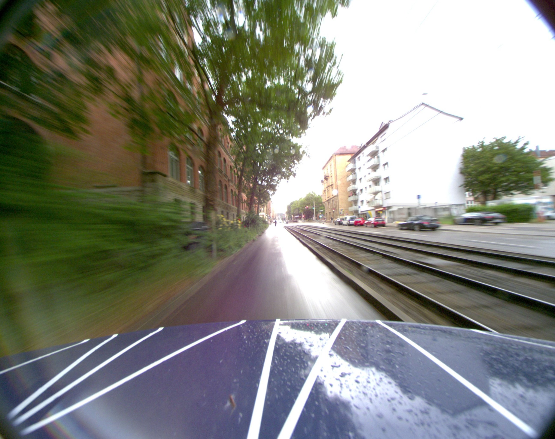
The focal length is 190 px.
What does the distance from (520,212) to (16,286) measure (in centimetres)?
3380

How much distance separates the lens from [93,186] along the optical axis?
2.68 m

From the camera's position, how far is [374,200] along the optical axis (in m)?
38.0

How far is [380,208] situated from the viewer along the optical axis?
46464 mm

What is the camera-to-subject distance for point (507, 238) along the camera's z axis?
10.8 m

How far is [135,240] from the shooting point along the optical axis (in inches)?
158

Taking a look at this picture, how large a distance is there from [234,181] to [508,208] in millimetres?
36536

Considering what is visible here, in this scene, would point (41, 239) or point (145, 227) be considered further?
point (145, 227)

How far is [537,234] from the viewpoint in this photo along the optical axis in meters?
12.0

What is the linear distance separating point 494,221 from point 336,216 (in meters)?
36.8

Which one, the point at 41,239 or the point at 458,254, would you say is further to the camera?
the point at 458,254

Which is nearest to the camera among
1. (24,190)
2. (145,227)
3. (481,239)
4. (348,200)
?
(24,190)

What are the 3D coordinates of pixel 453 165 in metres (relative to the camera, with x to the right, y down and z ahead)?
(30.08, -9.67, 33.47)

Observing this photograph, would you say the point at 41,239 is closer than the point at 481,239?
Yes

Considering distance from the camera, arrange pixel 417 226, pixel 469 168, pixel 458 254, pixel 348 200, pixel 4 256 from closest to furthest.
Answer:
pixel 4 256 < pixel 458 254 < pixel 417 226 < pixel 469 168 < pixel 348 200

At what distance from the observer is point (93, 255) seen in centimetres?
293

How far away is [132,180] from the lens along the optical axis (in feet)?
41.7

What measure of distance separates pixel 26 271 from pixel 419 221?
23.8 metres

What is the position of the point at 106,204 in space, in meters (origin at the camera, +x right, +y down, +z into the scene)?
(-2.92, -0.29, 3.31)

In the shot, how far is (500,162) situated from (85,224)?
43.3 m

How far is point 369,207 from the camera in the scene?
43486mm

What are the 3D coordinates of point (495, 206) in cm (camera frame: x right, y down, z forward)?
(2528, -172, 2274)

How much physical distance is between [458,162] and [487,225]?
22.5 meters
